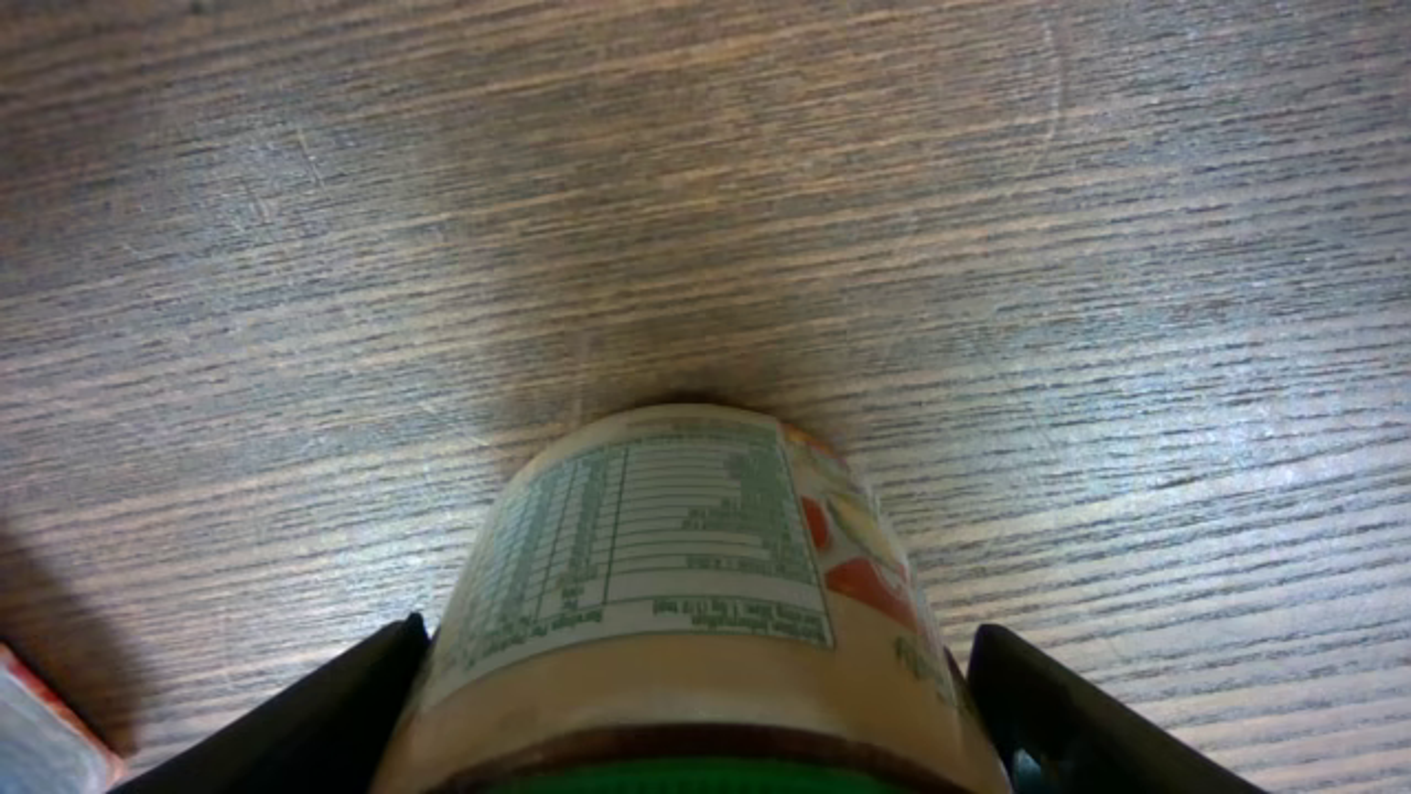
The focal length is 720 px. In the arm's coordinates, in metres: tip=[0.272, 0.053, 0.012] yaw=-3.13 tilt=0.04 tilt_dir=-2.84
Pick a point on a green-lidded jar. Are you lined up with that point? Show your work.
Green-lidded jar: pixel (662, 552)
Going straight down, the gripper lands at: (691, 544)
Offset right in the picture ~ -0.004 m
Offset up in the picture ~ 0.026 m
Picture right, in the arm's axes = (cos(yaw), sin(yaw)) = (cos(-3.13), sin(-3.13)) = (-1.000, -0.012)
Picture up, in the arm's axes = (-sin(yaw), cos(yaw)) = (0.012, -1.000)
Move = offset right * picture right + offset up * picture up = -0.004 * (-1.000, -0.012) + 0.026 * (0.012, -1.000) = (0.004, -0.026) m
New position = tip + move = (0.272, 0.053) + (0.004, -0.026) = (0.276, 0.027) m
Length of the move = sqrt(0.004**2 + (-0.026)**2) = 0.026 m
Lined up (within 0.02 m)? 0.026 >= 0.02, so no
